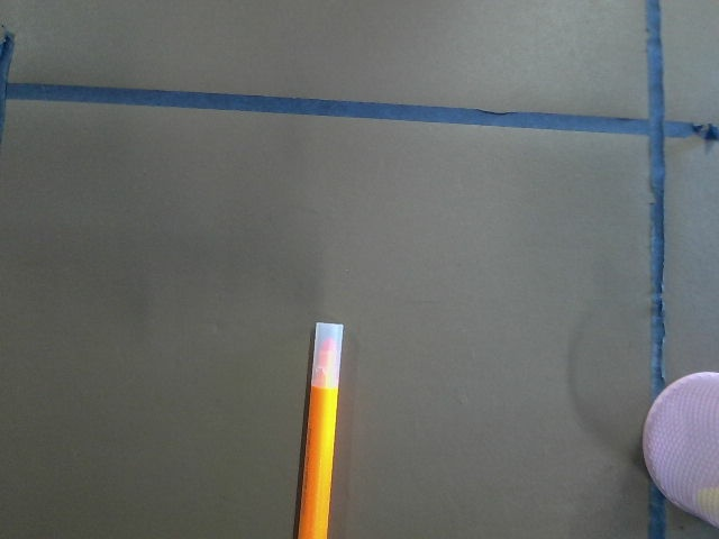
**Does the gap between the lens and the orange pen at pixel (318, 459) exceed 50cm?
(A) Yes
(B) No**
B

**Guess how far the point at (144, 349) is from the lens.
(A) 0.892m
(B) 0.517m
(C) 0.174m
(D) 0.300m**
D

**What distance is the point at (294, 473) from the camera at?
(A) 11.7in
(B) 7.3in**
A

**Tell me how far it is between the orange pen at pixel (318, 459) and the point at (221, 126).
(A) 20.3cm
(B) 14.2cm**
A

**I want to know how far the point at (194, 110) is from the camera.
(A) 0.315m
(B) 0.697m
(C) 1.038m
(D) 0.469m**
A

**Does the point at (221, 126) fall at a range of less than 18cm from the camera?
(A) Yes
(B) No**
B

